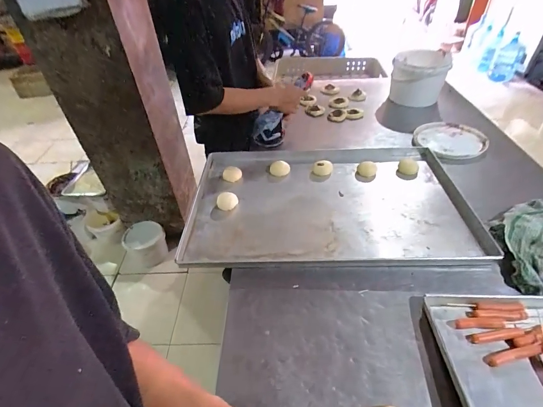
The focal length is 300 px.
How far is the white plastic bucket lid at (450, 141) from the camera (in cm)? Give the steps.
Opposite edges: (412, 137), (488, 145)
Actual span ≈ 26.0 cm
Span in pixels = √((488 − 412)² + (145 − 137)²) = 76 px
Distance from the camera = focal length × actual span / span in pixels = 300 × 26.0 / 76 = 102.6 cm
